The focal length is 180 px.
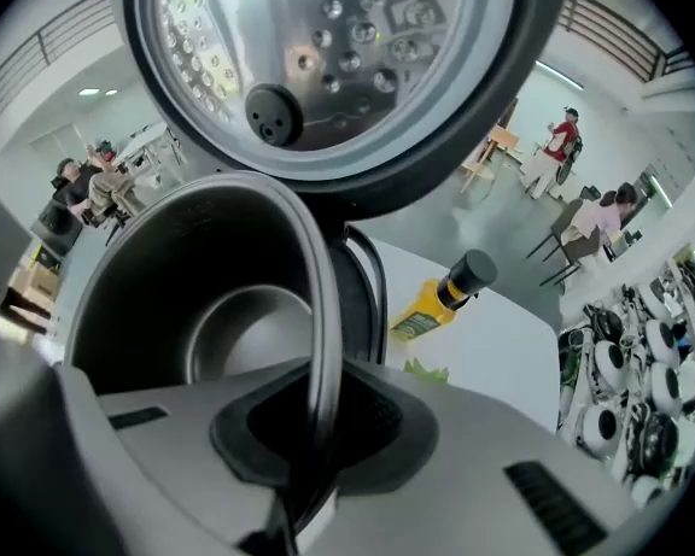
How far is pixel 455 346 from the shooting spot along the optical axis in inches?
12.35

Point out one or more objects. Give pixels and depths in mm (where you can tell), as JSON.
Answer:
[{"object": "lid", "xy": [337, 51]}, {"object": "yellow bottle", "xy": [439, 299], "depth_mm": 181}]

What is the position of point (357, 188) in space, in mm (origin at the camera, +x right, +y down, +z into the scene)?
(7, -57, 109)

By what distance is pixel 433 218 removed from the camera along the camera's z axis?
5.207 feet

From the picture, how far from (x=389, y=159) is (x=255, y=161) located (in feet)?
0.35

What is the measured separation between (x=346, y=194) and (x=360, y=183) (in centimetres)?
1.3

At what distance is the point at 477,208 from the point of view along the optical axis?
1752mm

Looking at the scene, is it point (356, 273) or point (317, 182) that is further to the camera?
point (356, 273)

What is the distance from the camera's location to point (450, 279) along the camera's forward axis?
0.533ft

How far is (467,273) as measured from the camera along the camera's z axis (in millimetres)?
139

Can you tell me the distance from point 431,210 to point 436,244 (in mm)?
411

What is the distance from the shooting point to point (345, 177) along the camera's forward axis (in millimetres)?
111

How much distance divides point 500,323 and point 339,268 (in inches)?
15.95

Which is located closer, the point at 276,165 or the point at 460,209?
the point at 276,165

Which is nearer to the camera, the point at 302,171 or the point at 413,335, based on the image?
the point at 302,171

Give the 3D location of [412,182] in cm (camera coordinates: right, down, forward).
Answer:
(3.8, -5.4, 9.4)

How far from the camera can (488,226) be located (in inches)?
64.39

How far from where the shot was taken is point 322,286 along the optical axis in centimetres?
10.6
